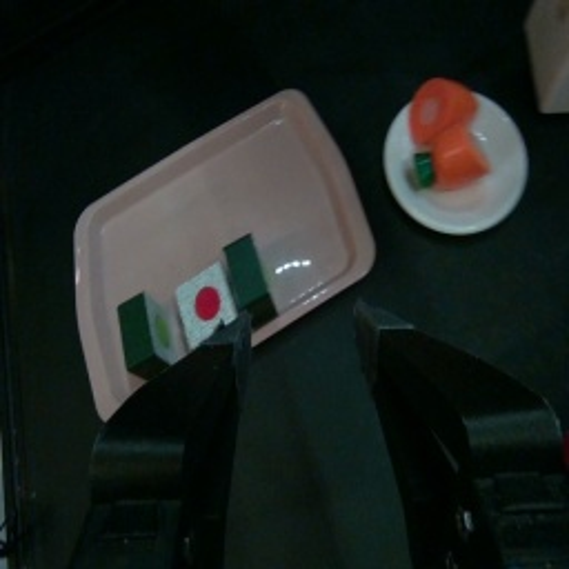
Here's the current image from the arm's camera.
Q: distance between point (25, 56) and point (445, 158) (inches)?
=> 19 in.
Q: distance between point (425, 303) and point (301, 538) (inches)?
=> 6 in.
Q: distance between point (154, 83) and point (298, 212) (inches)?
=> 8 in.
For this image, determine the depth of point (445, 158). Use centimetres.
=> 27 cm.
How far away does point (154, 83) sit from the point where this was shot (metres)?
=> 0.37 m.
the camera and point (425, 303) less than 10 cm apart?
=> No.
